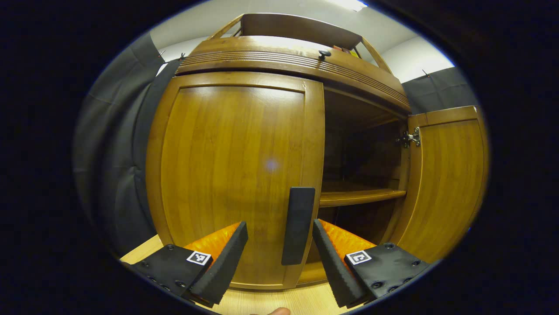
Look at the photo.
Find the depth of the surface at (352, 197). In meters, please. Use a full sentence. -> The surface at (352, 197) is at a depth of 0.230 meters.
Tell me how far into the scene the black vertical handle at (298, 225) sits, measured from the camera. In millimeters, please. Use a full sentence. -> The estimated depth of the black vertical handle at (298, 225) from the camera is 155 millimeters.
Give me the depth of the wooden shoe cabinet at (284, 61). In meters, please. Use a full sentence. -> Relative to the camera, the wooden shoe cabinet at (284, 61) sits at a depth of 0.185 meters.
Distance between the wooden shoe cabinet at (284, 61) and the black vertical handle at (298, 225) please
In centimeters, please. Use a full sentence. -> Taking depth into account, the wooden shoe cabinet at (284, 61) and the black vertical handle at (298, 225) are 28.7 centimeters apart.
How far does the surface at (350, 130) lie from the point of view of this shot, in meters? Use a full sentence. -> Looking through the camera, the surface at (350, 130) is about 0.488 meters away.
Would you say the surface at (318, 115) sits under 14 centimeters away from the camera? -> Nope.
